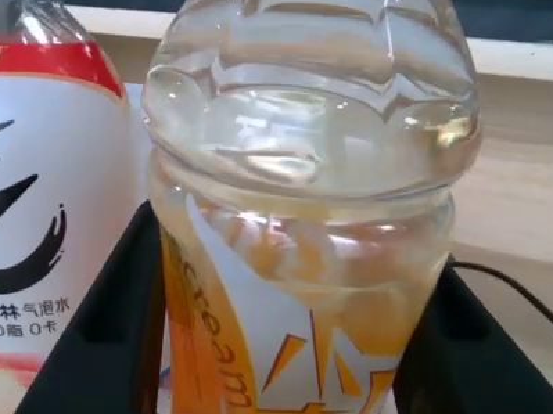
Does the spot at <466, 248> or the spot at <69, 81> sit farther from the camera? the spot at <466, 248>
is the spot at <42, 193> nearer to camera compared to the spot at <541, 320>
Write 1 for yes and 0 for no. 1
If I'm looking through this camera, how far away is the spot at <17, 32>? 9.8 cm
